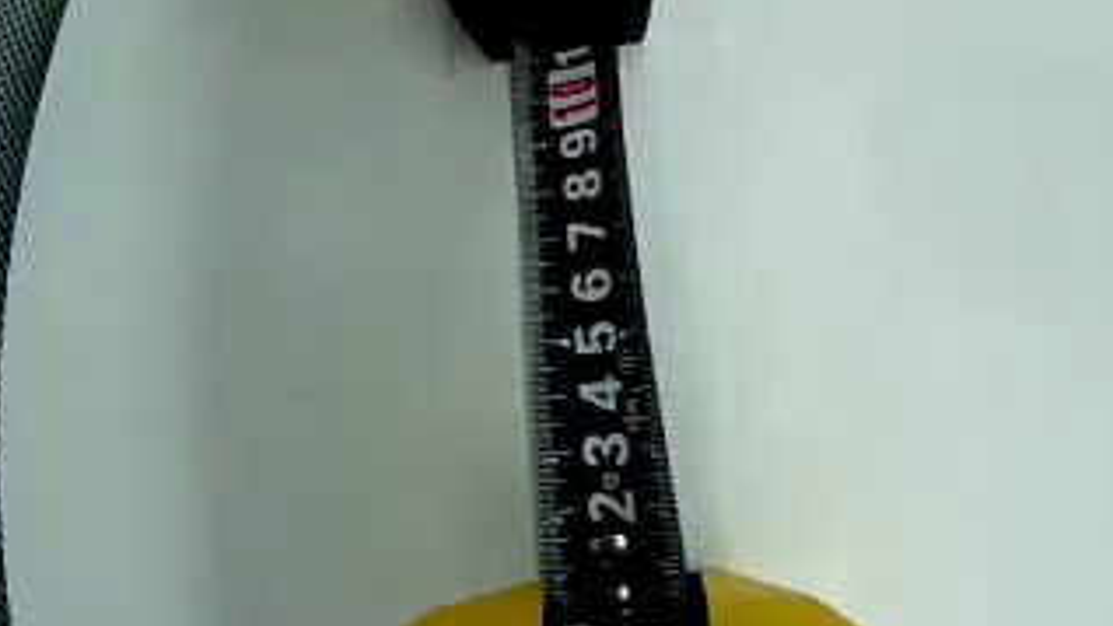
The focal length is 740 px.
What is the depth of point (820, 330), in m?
0.138
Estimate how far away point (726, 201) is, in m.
0.148
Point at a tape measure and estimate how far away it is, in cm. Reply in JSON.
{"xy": [610, 543], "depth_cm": 11.8}
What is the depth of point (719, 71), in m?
0.157
